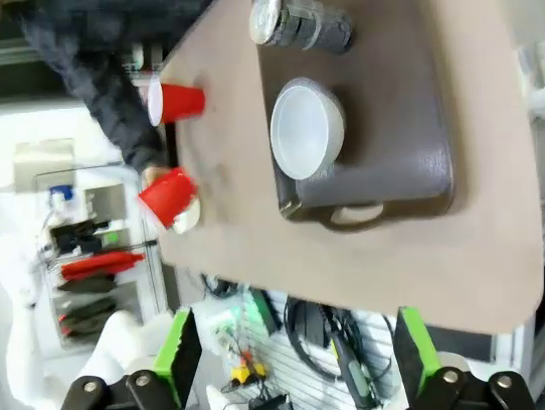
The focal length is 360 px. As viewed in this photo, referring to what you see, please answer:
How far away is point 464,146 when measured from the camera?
316mm

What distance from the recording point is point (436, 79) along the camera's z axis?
0.313 metres

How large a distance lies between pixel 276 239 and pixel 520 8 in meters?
1.196

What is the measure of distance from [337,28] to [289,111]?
5.12 inches

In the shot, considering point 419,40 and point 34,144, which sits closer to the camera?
point 419,40

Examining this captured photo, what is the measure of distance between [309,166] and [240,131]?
0.808 ft

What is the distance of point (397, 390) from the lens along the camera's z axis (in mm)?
601

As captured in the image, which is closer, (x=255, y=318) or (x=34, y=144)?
(x=255, y=318)

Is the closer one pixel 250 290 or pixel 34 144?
pixel 250 290

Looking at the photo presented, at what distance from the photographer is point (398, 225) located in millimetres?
399

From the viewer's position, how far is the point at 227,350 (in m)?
1.081

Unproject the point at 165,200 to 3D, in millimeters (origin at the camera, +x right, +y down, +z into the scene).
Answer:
(-201, -8, 665)

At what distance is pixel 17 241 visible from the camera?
2.425 ft

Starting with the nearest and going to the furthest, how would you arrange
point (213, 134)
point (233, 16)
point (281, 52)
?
point (281, 52), point (233, 16), point (213, 134)

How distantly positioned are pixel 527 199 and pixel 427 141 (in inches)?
4.76

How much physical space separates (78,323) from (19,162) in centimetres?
209.4

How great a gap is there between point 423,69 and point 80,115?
15.387 feet

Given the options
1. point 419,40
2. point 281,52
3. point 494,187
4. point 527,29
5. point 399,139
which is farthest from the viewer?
point 527,29

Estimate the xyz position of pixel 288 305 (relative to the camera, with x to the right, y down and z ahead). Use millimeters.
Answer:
(36, 237, 839)

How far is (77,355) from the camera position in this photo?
376.9 cm

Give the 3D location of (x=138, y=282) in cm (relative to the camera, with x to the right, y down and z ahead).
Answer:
(-169.9, 96.3, 432.2)

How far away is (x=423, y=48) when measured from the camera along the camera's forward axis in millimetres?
332

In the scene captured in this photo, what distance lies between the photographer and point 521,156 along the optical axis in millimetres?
268
